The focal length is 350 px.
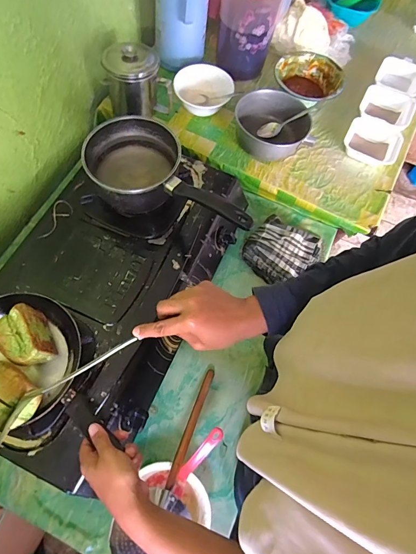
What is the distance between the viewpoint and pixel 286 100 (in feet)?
2.965

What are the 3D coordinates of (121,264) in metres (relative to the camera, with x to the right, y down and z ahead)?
(-0.178, -0.026, 0.693)

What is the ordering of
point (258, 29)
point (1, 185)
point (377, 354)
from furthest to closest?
point (258, 29) → point (1, 185) → point (377, 354)

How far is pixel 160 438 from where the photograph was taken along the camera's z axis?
680 millimetres

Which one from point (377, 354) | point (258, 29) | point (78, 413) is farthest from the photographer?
point (258, 29)

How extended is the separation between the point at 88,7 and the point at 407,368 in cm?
95.6

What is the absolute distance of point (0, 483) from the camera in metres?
0.622

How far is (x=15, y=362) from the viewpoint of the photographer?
1.702 ft

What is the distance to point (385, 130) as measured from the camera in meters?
0.937

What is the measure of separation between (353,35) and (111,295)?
43.18 inches

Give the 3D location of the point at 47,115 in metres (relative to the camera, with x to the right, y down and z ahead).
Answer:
(-0.379, -0.377, 0.793)

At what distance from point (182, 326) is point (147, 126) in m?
0.488

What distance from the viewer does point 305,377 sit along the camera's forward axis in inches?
13.26

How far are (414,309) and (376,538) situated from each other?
0.130 m

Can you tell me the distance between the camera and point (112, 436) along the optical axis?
472 millimetres

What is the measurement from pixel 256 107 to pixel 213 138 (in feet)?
0.429

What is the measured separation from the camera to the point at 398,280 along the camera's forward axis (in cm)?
26.1

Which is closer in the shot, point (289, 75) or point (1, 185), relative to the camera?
point (1, 185)

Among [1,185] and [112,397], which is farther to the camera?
[1,185]

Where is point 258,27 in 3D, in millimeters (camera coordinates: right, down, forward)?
(120, -618, 871)

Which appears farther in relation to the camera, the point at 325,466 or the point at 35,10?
the point at 35,10

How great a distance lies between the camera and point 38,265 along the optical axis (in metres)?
0.673

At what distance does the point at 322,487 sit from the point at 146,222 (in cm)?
59.4
